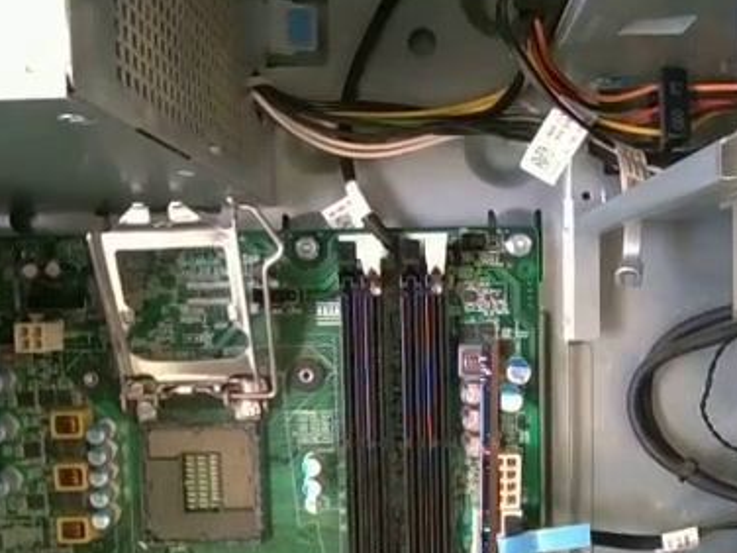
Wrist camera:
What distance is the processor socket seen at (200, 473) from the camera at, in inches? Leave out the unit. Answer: 10.6
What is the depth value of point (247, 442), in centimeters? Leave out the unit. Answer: 26.7
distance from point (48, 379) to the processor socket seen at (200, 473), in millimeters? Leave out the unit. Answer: 62
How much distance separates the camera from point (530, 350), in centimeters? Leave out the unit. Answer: 26.1
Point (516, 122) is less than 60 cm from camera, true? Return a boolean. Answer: true
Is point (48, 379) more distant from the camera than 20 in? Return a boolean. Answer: false
